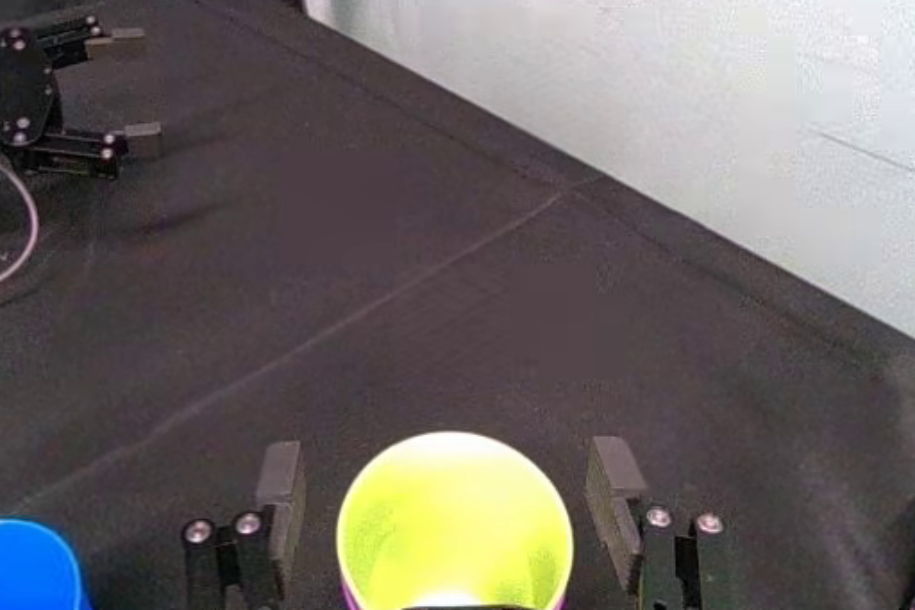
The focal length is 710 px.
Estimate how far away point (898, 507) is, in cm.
29.3
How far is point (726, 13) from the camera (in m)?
0.651
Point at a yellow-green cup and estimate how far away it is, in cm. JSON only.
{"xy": [453, 521], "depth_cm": 24.5}
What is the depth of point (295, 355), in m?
0.369
